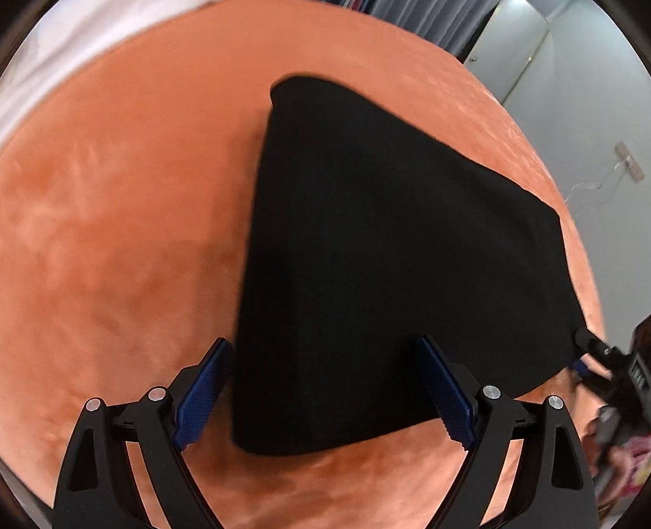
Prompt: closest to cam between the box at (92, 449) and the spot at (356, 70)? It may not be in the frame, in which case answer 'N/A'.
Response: N/A

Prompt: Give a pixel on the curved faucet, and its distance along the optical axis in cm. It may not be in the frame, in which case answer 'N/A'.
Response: N/A

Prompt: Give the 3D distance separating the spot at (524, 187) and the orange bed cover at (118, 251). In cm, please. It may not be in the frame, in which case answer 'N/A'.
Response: ~54.7 cm.

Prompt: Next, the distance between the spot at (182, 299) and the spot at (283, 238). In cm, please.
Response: ~6.5 cm.

